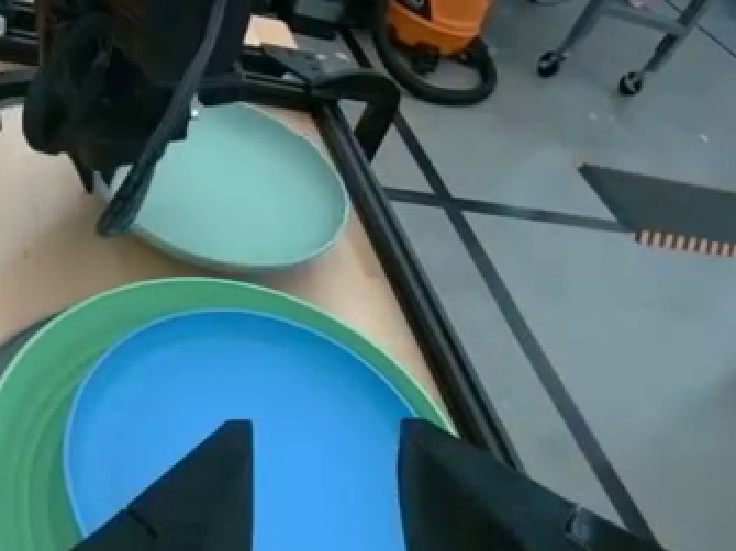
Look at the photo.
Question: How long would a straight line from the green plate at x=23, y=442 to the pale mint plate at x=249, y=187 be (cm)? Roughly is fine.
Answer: Around 29 centimetres.

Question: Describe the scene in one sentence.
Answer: A dark gripper is over a blue plate sitting on a larger green one on a wooden tabletop, with a pale mint plate behind them and a grey floor to the right.

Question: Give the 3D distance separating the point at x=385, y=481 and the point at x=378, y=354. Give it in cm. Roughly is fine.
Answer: Around 8 centimetres.

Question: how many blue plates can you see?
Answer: Just one

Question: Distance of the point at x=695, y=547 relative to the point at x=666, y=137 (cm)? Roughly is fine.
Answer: Around 229 centimetres.

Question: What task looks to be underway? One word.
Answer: Stacking

